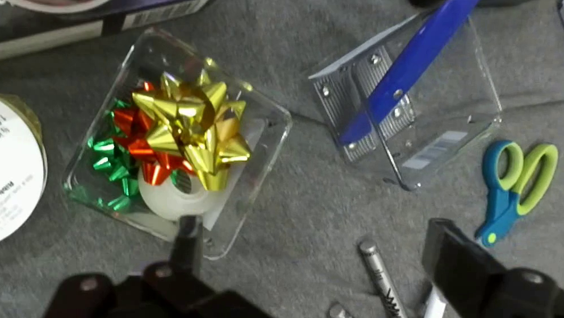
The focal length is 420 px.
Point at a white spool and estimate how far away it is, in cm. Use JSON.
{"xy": [172, 203], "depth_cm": 25.5}
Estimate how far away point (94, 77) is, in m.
0.279
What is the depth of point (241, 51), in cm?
31.3
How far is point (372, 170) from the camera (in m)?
0.360
